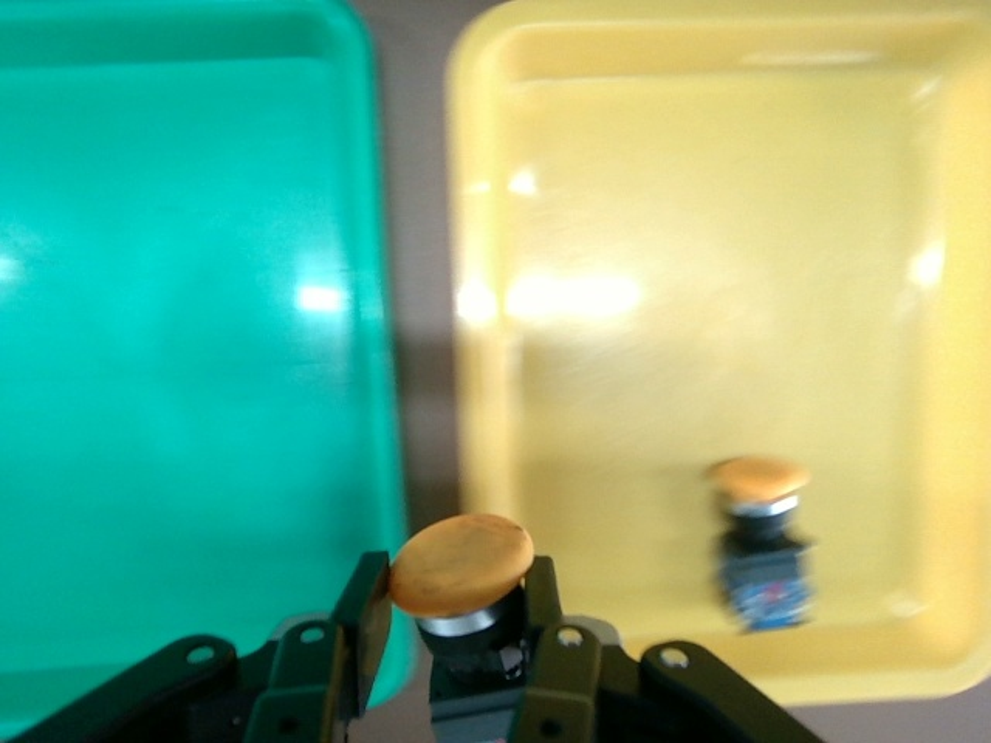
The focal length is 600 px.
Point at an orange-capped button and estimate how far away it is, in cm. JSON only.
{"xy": [460, 576], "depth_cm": 15.0}
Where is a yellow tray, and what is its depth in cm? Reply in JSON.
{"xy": [866, 203], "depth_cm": 29.6}
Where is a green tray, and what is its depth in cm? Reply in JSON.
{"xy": [171, 279], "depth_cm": 28.9}
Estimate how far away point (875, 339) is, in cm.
30.2
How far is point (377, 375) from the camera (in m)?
0.28
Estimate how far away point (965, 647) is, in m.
0.30
